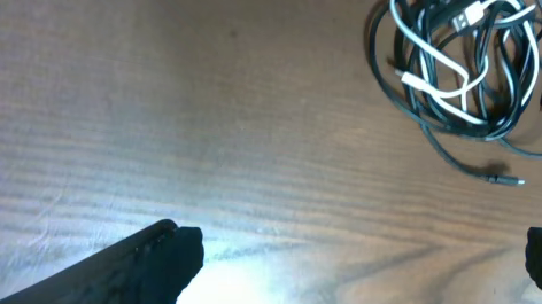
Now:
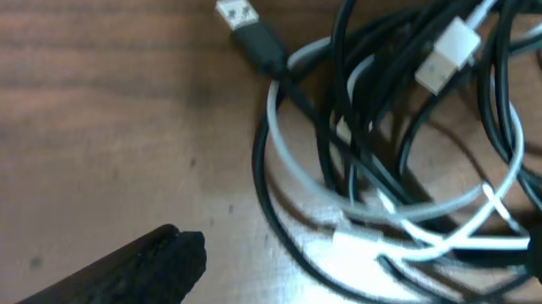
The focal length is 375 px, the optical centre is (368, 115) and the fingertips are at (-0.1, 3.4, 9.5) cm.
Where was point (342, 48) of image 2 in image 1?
out of view
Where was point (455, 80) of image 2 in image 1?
[466, 29]
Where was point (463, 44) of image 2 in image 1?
[476, 14]
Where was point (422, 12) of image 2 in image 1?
out of view
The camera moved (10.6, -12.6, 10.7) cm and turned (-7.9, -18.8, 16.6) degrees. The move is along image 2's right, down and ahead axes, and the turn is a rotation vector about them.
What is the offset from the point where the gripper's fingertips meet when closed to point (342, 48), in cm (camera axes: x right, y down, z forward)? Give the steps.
Same point in image 1: out of view, so can't triangulate
Depth by eye ~ 13.6 cm
Right of the camera = (x - centre x) * depth / focal length = (342 - 368) * 13.6 / 375 = -0.9 cm
Down from the camera = (y - centre y) * depth / focal length = (48 - 115) * 13.6 / 375 = -2.4 cm
Offset = (right, down, depth) - fingertips = (-0.9, -2.4, 13.6) - (-0.1, 3.4, 9.5) = (-0.8, -5.8, 4.1) cm
Between the fingers? no
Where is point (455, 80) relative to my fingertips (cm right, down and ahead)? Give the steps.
Same point in image 1: (466, 29)
Lens distortion: small
Without the rotation = (466, 29) rotated by (7.9, 18.8, -16.6) degrees = (578, -95)
Parallax in y = -95 - 80 = -175 px
Pixels from centre = -95 - 115 = -210 px
Depth = (focal length * move down - pixels from centre * move ahead) / parallax = (375 * (-12.6) - (-210) * 10.7) / (-175) = (-4725 - (-2247)) / (-175) = -2478 / (-175) = 14.2 cm
Right of the camera = (x - centre x) * depth / focal length = (455 - 368) * 14.2 / 375 = 3.3 cm
Down from the camera = (y - centre y) * depth / focal length = (80 - 115) * 14.2 / 375 = -1.3 cm
Offset = (right, down, depth) - fingertips = (3.3, -1.3, 14.2) - (-0.1, 3.4, 9.5) = (3.4, -4.7, 4.7) cm
Between the fingers? no
